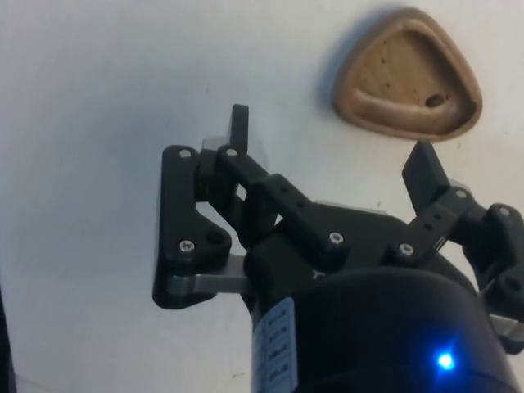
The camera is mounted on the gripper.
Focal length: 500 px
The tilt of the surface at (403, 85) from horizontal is 2°.
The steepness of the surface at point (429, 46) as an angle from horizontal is 37°.
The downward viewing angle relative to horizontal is 55°.
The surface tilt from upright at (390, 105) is 70°.
